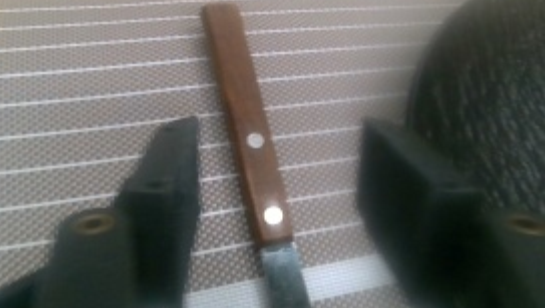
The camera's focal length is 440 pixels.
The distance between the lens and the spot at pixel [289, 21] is 20.0 cm.
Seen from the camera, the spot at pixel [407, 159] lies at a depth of 9.3 cm.
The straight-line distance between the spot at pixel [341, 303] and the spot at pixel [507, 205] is 7.4 cm.
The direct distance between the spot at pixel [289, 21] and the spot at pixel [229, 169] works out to 8.1 cm.
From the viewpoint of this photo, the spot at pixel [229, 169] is 16.2 cm away.
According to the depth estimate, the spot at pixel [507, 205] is 17.0 cm from the camera.
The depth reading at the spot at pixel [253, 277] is 15.0 cm.
